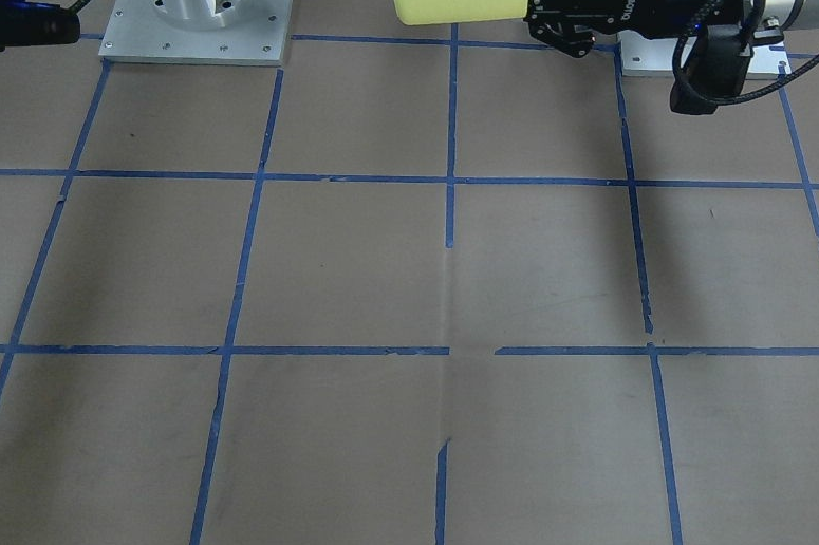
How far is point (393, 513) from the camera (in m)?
0.765
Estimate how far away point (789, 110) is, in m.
1.052
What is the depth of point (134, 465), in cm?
77.0
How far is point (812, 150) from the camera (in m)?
1.027
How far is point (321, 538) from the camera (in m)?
0.744
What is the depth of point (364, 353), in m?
0.843
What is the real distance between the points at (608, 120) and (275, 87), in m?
0.470
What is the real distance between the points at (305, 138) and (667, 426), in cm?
59.1
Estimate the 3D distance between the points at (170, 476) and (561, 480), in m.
0.410
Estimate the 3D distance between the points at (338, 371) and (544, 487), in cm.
26.2
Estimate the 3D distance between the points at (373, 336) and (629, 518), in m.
0.347
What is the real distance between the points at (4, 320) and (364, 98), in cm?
50.9
